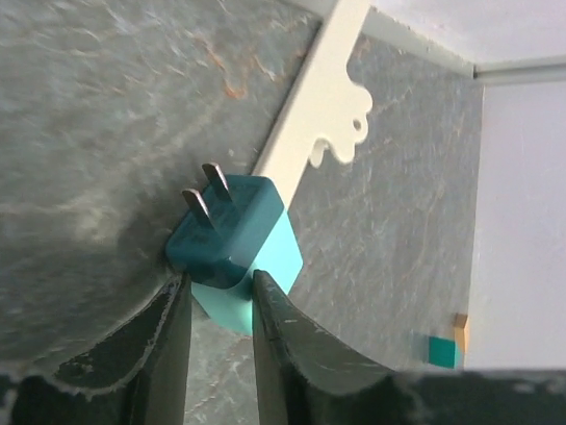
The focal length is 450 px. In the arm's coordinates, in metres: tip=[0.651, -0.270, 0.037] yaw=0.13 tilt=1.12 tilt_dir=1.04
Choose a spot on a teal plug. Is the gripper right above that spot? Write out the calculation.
Teal plug: pixel (232, 239)
Going straight down, the gripper lands at: (219, 276)
Error right in the image ≈ -0.002 m
Error up in the image ≈ 0.013 m
Image right, in the arm's axes = (cos(yaw), sin(yaw)) = (cos(0.13), sin(0.13)) = (0.992, 0.130)
Image up, in the arm's axes = (-sin(yaw), cos(yaw)) = (-0.130, 0.992)
Move = error right × image right + error up × image up = -0.002 × (0.992, 0.130) + 0.013 × (-0.130, 0.992) = (-0.004, 0.013) m
Goal = tip + move = (0.651, -0.270) + (-0.004, 0.013) = (0.647, -0.257) m
Length of the move = √((-0.004)² + 0.013²) = 0.014 m
Lined up (within 0.02 m)? 0.014 < 0.02, so yes
